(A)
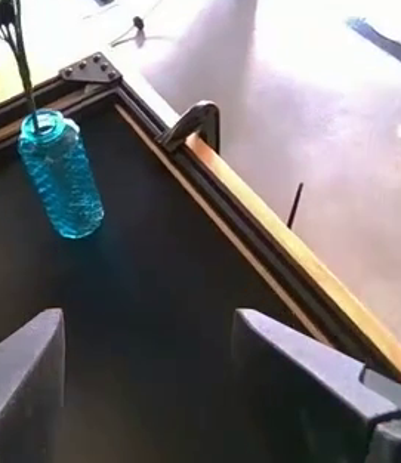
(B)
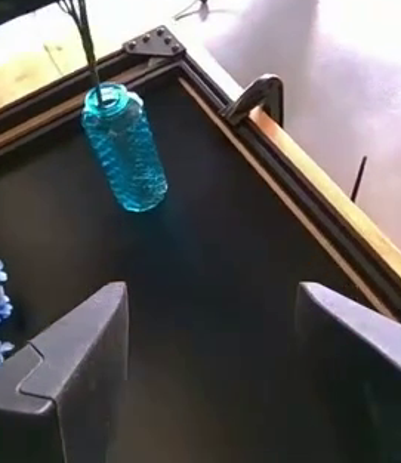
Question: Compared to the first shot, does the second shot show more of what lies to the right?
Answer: no

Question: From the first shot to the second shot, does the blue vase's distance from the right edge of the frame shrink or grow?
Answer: shrink

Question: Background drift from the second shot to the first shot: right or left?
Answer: left

